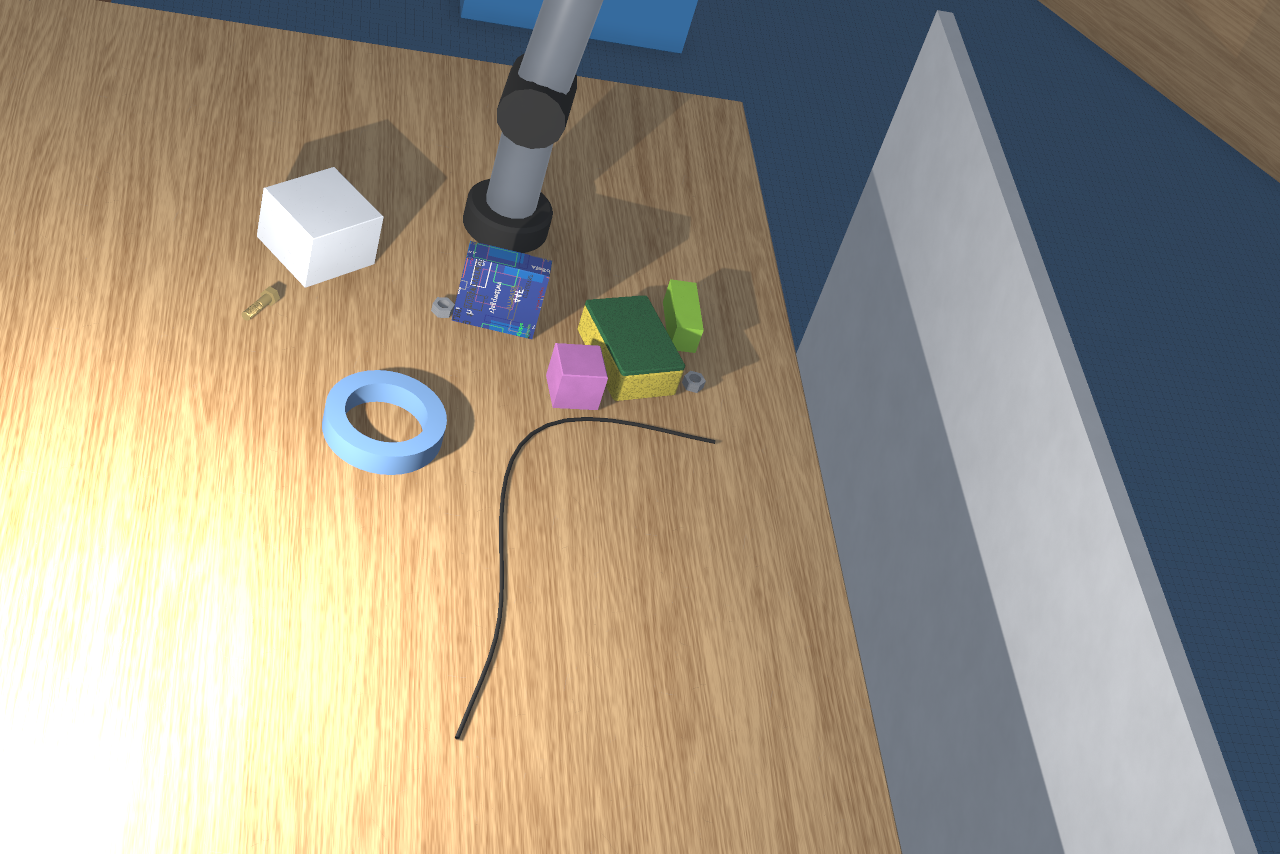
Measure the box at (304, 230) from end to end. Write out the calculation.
Real size ≈ 11.5 cm
Edge pixels: (264, 244), (373, 208)
Size in pixels = sqrt((373 - 264)^2 + (244 - 208)^2) = 115 px
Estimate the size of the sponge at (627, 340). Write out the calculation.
Real size ≈ 11.4 cm
Edge pixels: (606, 298), (656, 396)
Size in pixels = sqrt((656 - 606)^2 + (396 - 298)^2) = 110 px
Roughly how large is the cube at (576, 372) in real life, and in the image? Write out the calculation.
Real size ≈ 6.0 cm
Edge pixels: (575, 408), (578, 345)
Size in pixels = sqrt((578 - 575)^2 + (408 - 345)^2) = 63 px
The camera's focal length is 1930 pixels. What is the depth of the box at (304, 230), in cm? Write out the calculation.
Distance = focal length * real size / size in pixels = 1930 * 11.5 / 115 = 193.0 cm
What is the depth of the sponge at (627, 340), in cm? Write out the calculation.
Distance = focal length * real size / size in pixels = 1930 * 11.4 / 110 = 200.0 cm
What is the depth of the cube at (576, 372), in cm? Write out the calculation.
Distance = focal length * real size / size in pixels = 1930 * 6.0 / 63 = 183.8 cm
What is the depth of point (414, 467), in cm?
174.6
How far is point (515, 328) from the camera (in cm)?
190.8
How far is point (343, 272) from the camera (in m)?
1.913
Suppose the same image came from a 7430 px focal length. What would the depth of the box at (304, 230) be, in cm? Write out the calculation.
Distance = focal length * real size / size in pixels = 7430 * 11.5 / 115 = 743.0 cm
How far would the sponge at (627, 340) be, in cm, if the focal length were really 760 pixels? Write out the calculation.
Distance = focal length * real size / size in pixels = 760 * 11.4 / 110 = 78.8 cm
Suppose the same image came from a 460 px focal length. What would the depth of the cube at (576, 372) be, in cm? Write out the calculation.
Distance = focal length * real size / size in pixels = 460 * 6.0 / 63 = 43.8 cm
